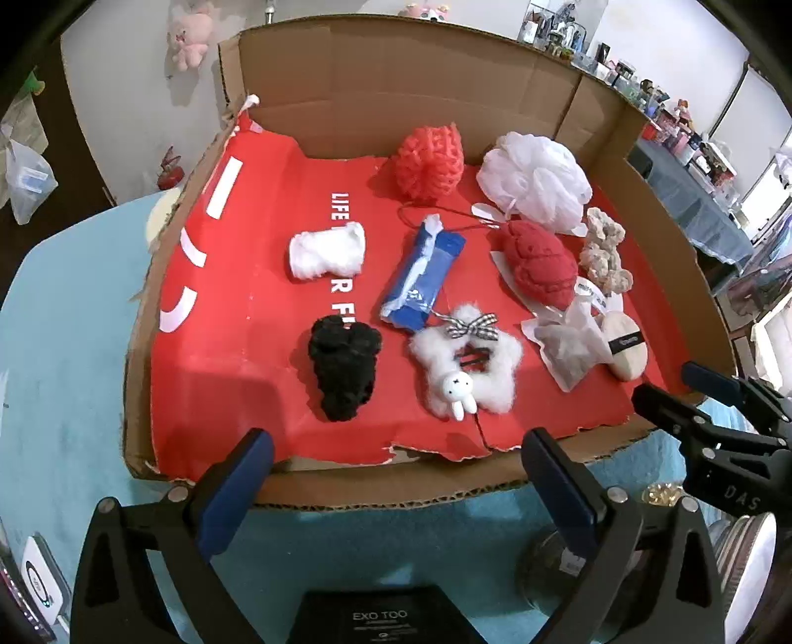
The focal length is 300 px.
The white furry star clip at 466,365 and the cardboard box at 407,90: which of them is farther from the lens?
Answer:
The cardboard box.
Which of the white bath pouf at 538,177 and the white fluffy roll at 327,251 is at the front, depth-wise?
Answer:
The white fluffy roll.
Can I get the width of the blue tissue pack at 424,276? A rough figure will do.
Answer:
Around 1 in.
Estimate the distance that separates the white bath pouf at 538,177 and the black fuzzy scrunchie at 345,370. A rough figure will do.
Answer:
Around 8 in.
Which would the camera see as farther away: the blue tissue pack at 424,276 or the black fuzzy scrunchie at 345,370?
Answer:
The blue tissue pack.
